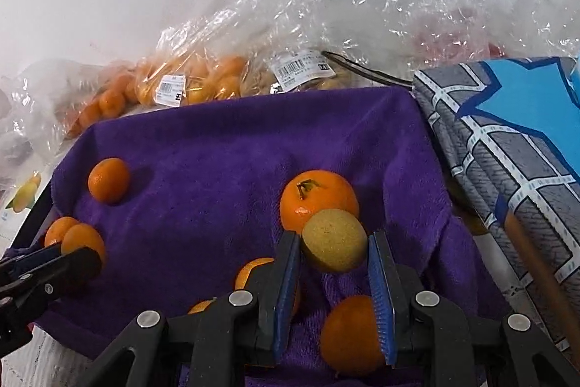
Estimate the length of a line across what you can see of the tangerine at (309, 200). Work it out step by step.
Physical size: about 3.9 cm
Edge pixels: (279, 208), (352, 189)
Size in the image = sqrt((352 - 279)^2 + (208 - 189)^2) = 75 px
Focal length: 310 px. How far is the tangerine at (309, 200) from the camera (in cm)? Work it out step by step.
Distance from the camera = focal length * physical size / size in the image = 310 * 3.9 / 75 = 16.1 cm
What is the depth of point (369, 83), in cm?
26.0
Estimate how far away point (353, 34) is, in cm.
28.7
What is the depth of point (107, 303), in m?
0.142
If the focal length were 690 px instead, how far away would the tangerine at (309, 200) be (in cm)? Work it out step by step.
Distance from the camera = focal length * physical size / size in the image = 690 * 3.9 / 75 = 35.9 cm
